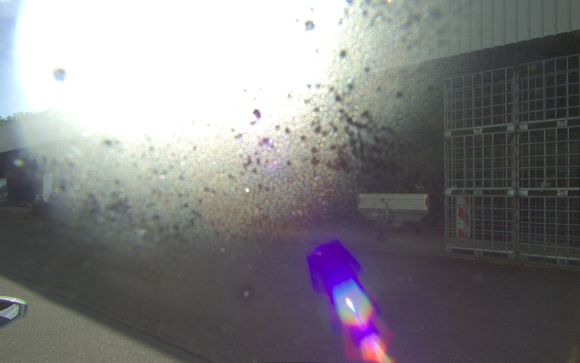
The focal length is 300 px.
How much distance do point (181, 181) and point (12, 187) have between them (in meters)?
13.6

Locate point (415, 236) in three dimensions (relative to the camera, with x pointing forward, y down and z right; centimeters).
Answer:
(832, 133, 351)

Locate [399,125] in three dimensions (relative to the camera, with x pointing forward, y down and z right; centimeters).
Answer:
(1615, -324, 596)

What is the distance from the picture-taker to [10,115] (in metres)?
63.0

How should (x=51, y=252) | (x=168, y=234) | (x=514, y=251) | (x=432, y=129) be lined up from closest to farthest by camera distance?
(x=514, y=251) → (x=51, y=252) → (x=168, y=234) → (x=432, y=129)

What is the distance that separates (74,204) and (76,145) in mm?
14249

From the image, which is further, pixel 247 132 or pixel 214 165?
pixel 214 165

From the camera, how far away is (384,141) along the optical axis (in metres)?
19.9

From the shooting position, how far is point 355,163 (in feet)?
72.0

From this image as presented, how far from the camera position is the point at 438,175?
1900 centimetres

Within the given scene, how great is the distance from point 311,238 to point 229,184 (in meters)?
4.79

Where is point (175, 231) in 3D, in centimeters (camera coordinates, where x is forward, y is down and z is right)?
(968, 139, -376)

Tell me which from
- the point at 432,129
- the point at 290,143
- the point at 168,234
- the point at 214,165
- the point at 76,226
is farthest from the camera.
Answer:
the point at 214,165

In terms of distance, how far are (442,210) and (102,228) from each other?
1294 centimetres

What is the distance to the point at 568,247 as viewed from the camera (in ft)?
19.4

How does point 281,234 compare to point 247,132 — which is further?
point 247,132

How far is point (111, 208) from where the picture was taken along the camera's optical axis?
45.5ft

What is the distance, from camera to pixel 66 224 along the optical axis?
1168 cm

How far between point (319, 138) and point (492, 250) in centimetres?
1481

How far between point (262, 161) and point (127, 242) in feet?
16.8

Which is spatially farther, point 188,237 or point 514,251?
point 188,237

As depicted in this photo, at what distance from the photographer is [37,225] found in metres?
11.6

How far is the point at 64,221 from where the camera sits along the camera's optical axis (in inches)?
496
